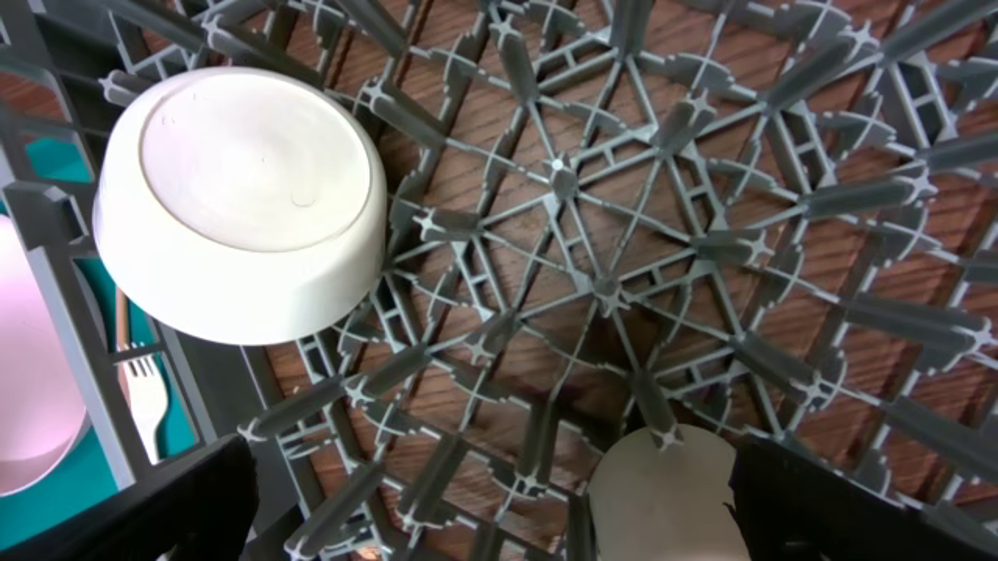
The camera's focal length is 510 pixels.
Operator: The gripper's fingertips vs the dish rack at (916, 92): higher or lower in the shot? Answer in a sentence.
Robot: In the shot, the gripper's fingertips appear lower than the dish rack at (916, 92).
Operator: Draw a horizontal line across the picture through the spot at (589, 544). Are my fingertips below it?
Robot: No.
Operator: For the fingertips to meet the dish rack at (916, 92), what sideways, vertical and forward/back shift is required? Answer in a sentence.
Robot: To land the fingertips on the dish rack, translate the gripper 19.1 cm to the right, 5.3 cm up and 17.2 cm forward.
